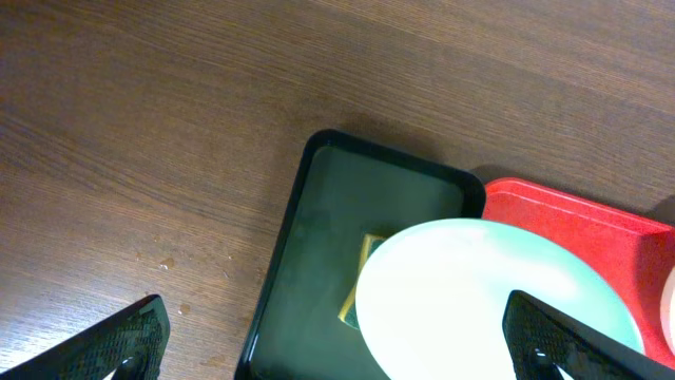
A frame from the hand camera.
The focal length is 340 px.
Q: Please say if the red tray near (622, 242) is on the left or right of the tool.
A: right
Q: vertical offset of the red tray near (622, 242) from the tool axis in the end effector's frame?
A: 0.152 meters down
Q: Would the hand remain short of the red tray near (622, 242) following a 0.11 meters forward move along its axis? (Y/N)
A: Y
